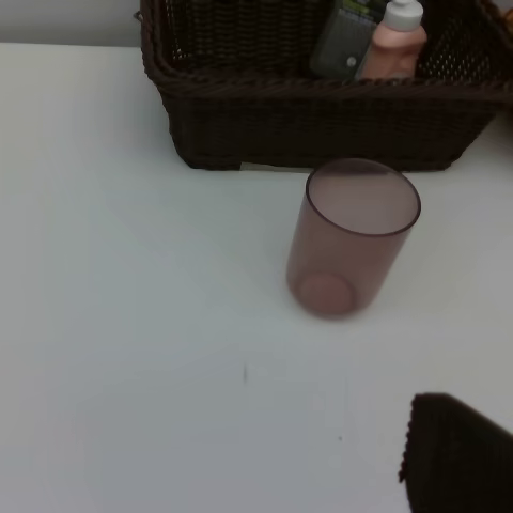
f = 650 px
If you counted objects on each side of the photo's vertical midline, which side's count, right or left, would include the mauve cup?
Right

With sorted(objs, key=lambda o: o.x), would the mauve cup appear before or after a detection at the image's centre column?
After

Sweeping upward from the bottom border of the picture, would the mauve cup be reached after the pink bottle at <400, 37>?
No

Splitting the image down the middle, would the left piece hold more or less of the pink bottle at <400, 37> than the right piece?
Less

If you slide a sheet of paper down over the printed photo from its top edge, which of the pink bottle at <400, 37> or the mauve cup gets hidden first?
The pink bottle

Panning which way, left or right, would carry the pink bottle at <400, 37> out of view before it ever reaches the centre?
Left

